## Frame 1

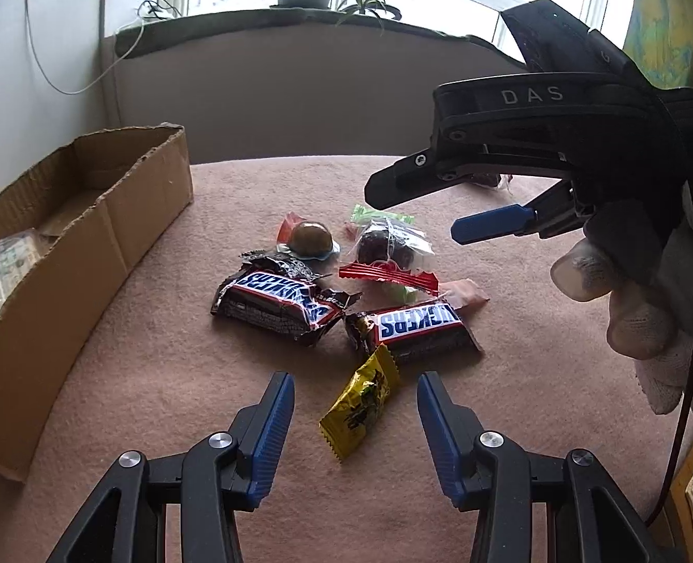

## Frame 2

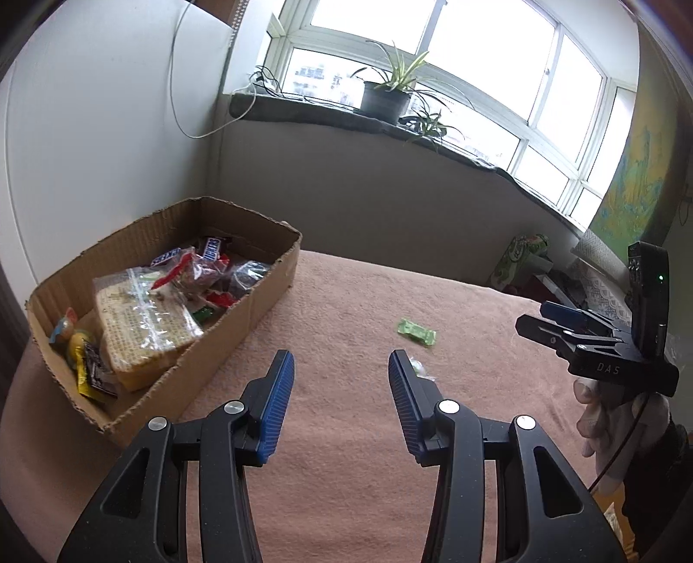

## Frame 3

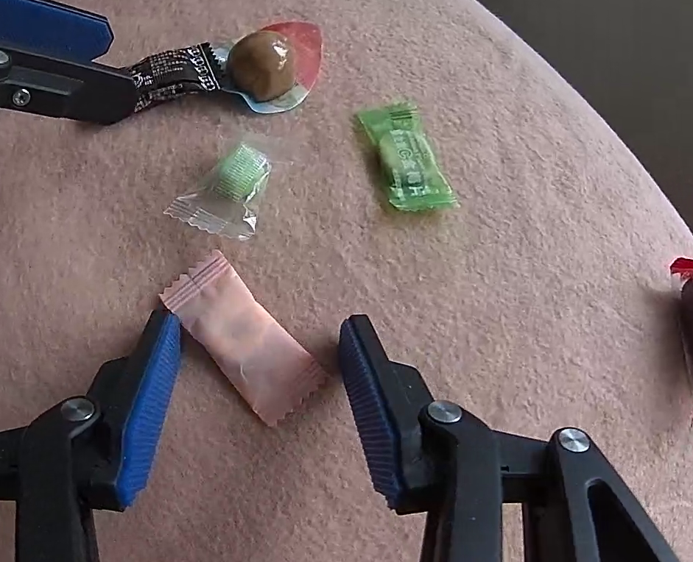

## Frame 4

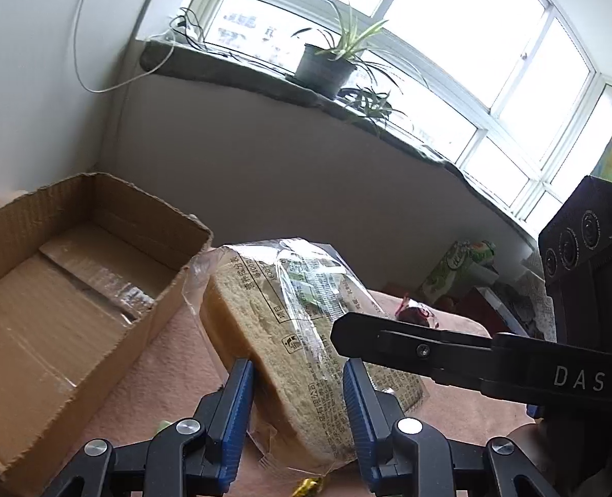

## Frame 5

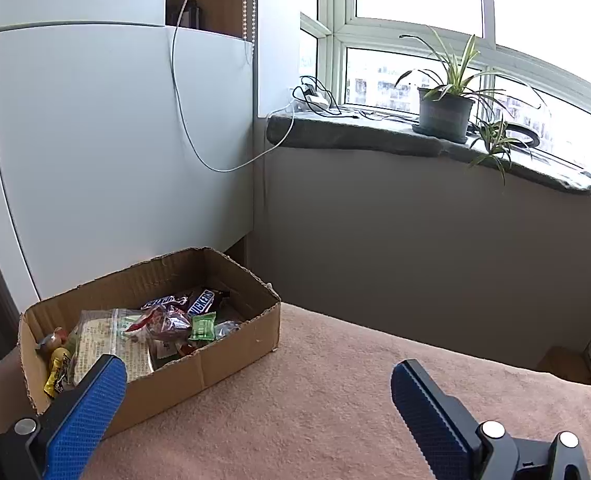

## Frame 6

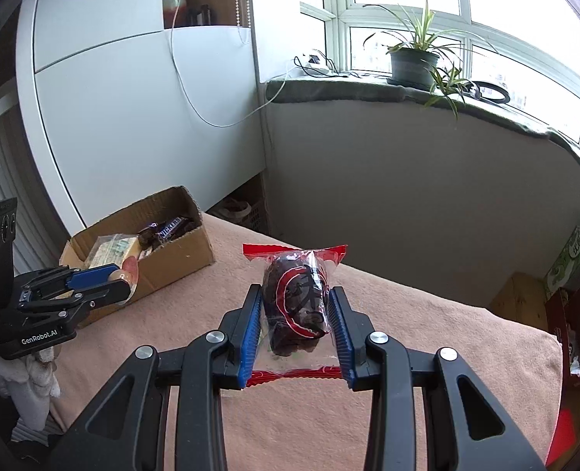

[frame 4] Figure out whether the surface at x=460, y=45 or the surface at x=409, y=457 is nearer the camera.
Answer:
The surface at x=409, y=457
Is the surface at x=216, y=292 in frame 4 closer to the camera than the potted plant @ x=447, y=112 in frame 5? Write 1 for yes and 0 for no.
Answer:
1
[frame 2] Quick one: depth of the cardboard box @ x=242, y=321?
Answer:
20.8 cm
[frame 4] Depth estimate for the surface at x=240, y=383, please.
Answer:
9.6 cm
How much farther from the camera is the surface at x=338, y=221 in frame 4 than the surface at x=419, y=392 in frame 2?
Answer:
80.8 cm
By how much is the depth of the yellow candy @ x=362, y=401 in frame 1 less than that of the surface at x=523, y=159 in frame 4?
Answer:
161.6 cm
